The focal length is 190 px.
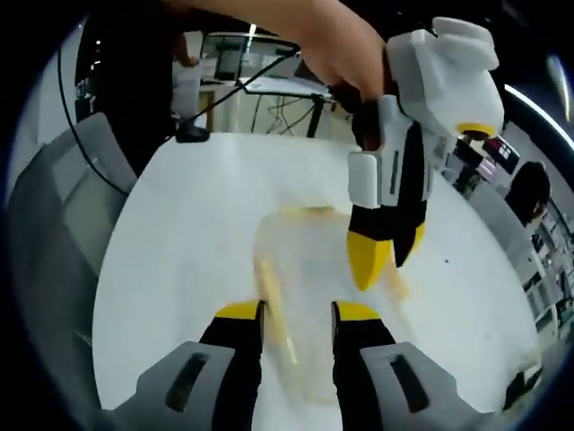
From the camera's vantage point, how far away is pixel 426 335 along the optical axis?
7.01 inches

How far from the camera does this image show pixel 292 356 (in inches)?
5.89

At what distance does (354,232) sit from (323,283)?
11.9 centimetres

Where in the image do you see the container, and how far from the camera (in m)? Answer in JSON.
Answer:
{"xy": [309, 260], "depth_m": 0.239}

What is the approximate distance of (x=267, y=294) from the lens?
195 millimetres

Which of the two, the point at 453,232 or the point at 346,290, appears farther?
the point at 453,232

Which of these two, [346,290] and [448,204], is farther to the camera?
[448,204]

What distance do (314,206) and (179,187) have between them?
0.239 meters

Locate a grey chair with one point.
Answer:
(81, 206)

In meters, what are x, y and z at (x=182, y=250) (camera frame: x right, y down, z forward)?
(-0.140, 0.039, 0.206)

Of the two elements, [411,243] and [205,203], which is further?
[205,203]

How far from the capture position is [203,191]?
29.0cm

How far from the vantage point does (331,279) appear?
0.738 feet

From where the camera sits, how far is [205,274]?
0.193 m

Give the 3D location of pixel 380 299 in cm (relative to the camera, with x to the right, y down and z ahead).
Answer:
(11.2, 10.5, 21.4)

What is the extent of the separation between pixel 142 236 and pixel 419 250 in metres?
0.459

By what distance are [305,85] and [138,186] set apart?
642mm

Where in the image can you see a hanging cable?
(223, 99)

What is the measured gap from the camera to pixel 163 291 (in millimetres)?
162

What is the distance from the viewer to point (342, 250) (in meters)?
0.263

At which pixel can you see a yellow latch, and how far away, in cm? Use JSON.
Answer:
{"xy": [273, 319], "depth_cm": 17.5}
